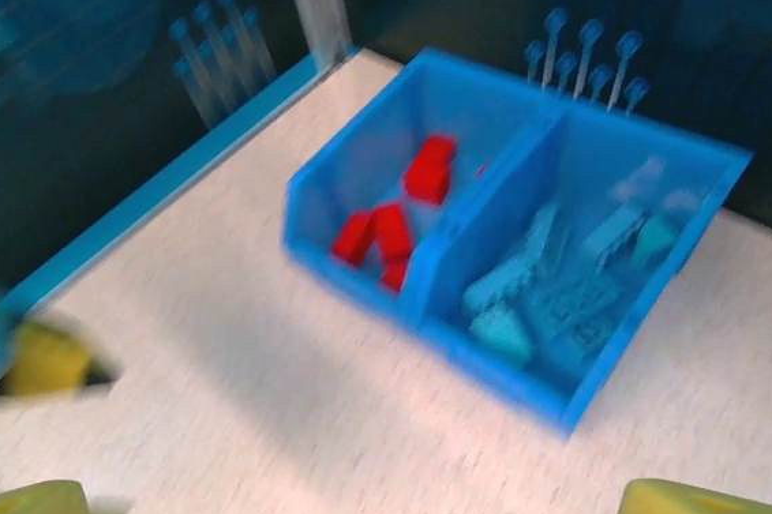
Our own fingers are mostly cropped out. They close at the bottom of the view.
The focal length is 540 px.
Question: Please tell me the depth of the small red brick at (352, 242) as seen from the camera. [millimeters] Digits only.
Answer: 529

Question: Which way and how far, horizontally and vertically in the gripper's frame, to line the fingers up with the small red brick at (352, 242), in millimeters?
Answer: right 5; down 103

